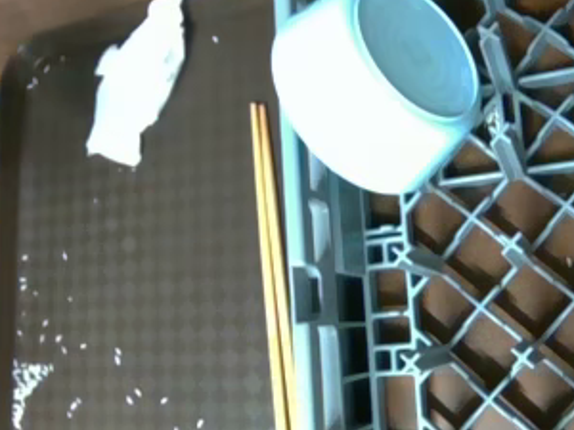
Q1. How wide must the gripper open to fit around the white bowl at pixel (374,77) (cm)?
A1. 10.3

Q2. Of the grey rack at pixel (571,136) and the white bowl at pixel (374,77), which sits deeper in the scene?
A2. grey rack

